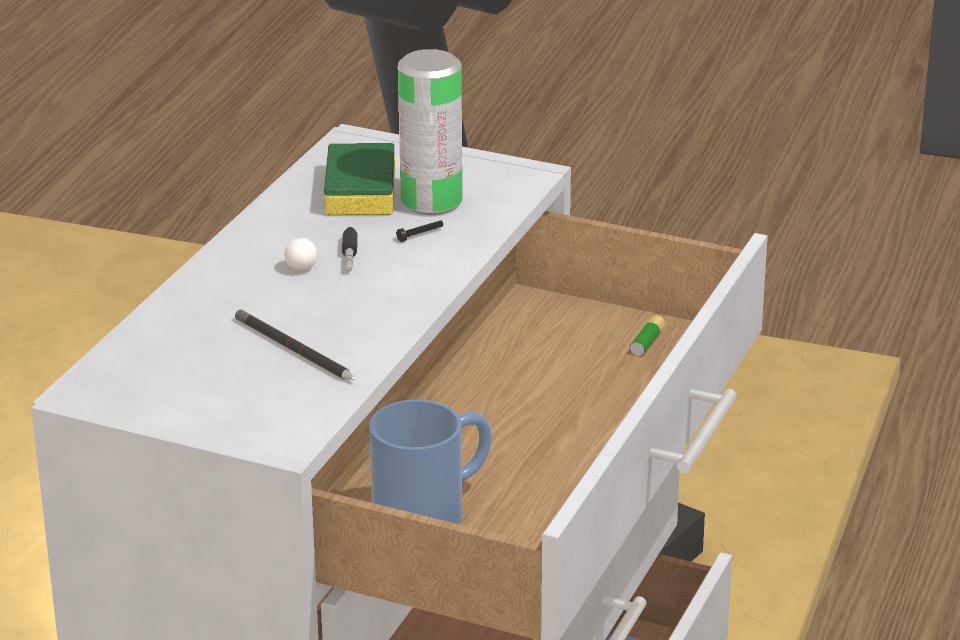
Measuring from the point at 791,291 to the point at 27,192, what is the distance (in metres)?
1.479

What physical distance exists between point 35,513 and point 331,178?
63.2 cm

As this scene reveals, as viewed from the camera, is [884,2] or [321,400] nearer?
[321,400]

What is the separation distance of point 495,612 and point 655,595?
1.868ft

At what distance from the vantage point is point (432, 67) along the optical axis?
2052 mm

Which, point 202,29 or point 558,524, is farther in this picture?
point 202,29

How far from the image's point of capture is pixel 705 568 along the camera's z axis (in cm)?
230.3

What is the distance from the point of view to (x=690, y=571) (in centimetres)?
230.8

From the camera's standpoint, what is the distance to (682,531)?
2.432 metres

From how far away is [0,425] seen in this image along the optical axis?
269.4 cm

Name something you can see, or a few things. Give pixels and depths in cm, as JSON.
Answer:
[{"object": "ball", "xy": [300, 254], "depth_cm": 201.2}, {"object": "mug", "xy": [423, 457], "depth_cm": 185.1}]

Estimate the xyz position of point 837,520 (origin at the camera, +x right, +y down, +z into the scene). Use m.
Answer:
(0.366, 0.205, 2.532)

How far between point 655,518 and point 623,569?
3.23 inches

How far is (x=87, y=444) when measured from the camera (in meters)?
1.844

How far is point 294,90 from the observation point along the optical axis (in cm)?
514.8

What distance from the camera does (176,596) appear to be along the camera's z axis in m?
1.882

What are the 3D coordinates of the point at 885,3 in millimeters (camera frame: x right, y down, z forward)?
(906, -707, 5529)

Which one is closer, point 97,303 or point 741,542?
point 741,542
